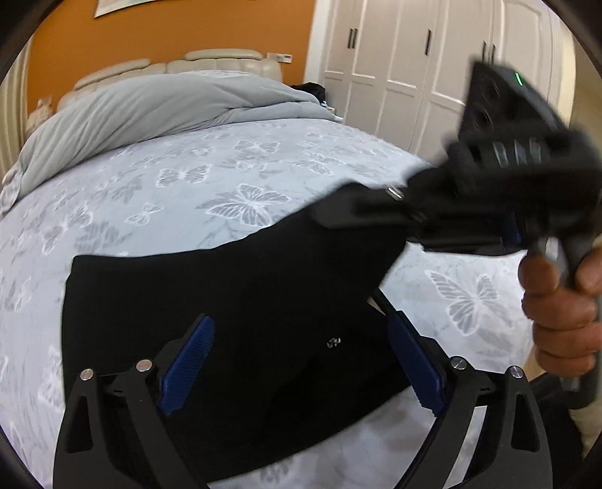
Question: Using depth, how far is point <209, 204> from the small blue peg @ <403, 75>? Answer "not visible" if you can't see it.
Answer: not visible

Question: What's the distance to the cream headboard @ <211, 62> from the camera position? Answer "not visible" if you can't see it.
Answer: ~117.7 centimeters

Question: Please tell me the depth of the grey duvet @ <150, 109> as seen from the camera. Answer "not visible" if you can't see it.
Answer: ~58.1 centimeters

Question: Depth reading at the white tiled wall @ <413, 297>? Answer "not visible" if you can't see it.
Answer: not visible

